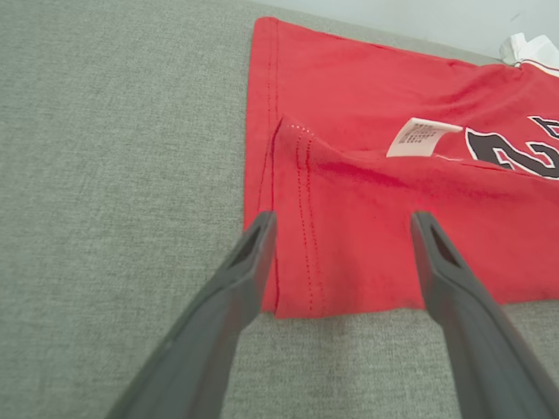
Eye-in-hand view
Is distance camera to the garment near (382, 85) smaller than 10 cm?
nope
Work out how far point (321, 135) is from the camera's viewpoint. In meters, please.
0.183
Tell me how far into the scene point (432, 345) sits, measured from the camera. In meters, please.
0.134
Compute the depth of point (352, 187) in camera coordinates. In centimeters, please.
16.5
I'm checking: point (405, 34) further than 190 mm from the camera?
yep
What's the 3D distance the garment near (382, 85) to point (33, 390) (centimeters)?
23.0
